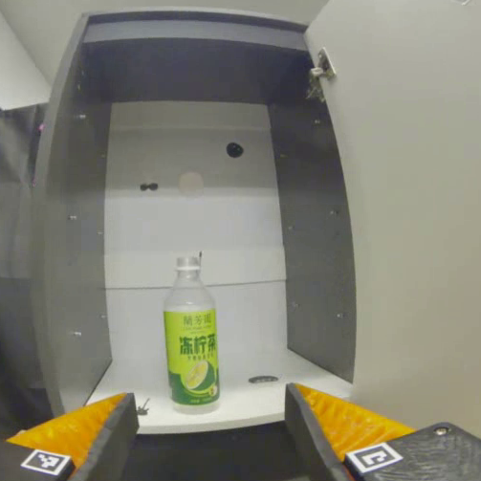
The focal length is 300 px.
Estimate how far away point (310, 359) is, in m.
0.47
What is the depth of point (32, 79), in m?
2.06
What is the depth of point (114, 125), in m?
0.63
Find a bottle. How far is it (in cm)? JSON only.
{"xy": [188, 307], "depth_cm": 33.2}
